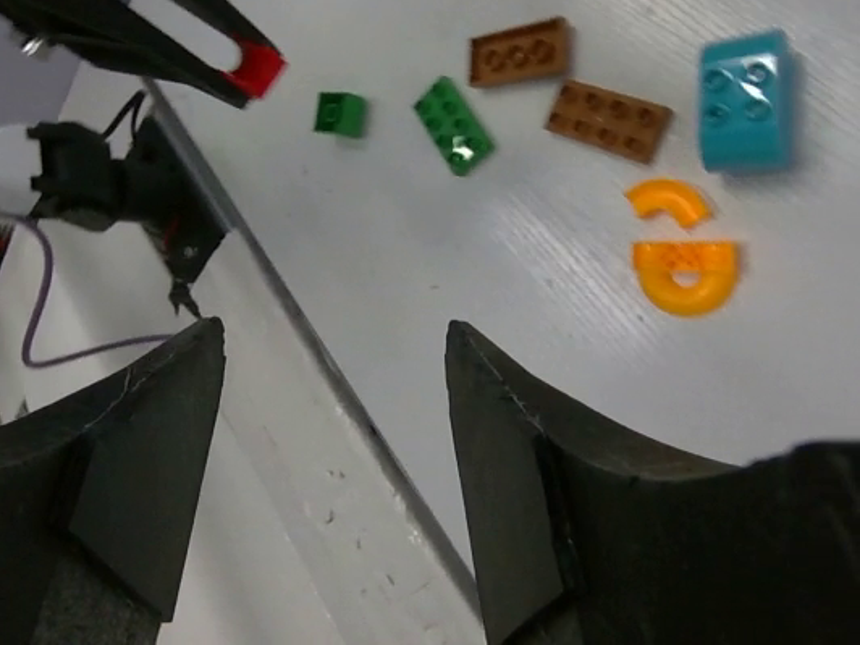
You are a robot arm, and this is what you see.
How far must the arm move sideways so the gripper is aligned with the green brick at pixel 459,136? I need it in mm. Right: 72 millimeters
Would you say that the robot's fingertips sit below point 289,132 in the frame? Yes
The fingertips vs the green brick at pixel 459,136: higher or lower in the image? Lower
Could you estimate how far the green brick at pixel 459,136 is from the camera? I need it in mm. 420 millimeters
